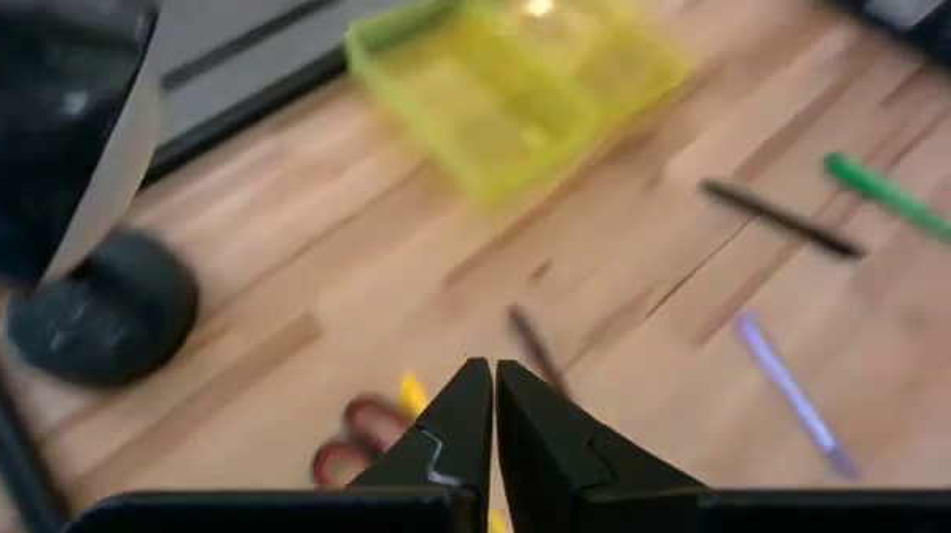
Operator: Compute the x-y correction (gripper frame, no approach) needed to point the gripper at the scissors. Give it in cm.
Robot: 6 centimeters left and 15 centimeters down.
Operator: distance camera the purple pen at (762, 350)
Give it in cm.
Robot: Roughly 39 centimeters.
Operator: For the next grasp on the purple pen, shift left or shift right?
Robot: Right.
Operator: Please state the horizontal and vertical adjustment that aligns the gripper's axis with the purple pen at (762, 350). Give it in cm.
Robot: 23 centimeters right and 12 centimeters down.
